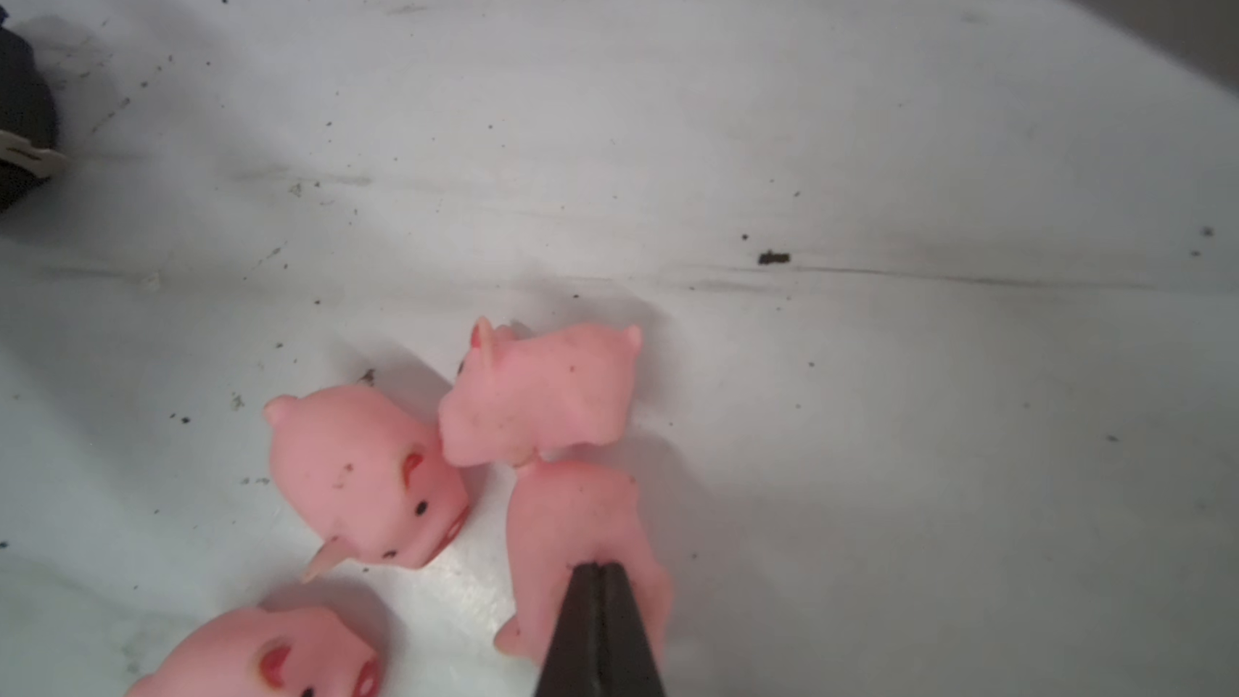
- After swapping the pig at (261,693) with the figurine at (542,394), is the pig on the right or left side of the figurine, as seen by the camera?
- Right
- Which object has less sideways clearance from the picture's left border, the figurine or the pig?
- The pig
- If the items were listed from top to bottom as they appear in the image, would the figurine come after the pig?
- No
